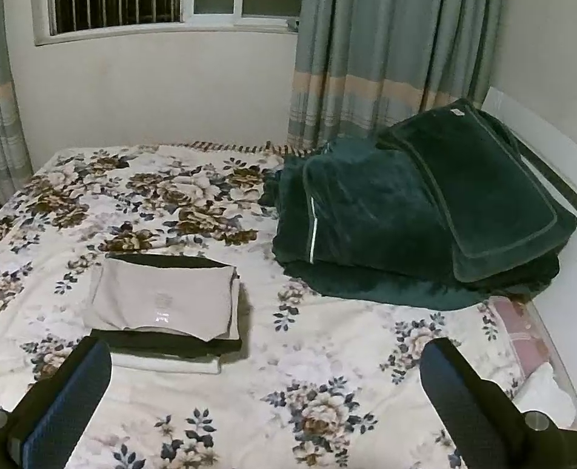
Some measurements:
Can you see whether point column 313, row 68 or point column 385, row 256 is farther from the camera? Point column 313, row 68.
For the log: distance between point column 399, row 97 and point column 296, row 84? 0.4 m.
What depth would a depth sensor at the camera report for point column 20, row 6? 1.2 m.
Which is at a greater distance from the camera, point column 37, row 241 or point column 168, row 29? Point column 168, row 29.
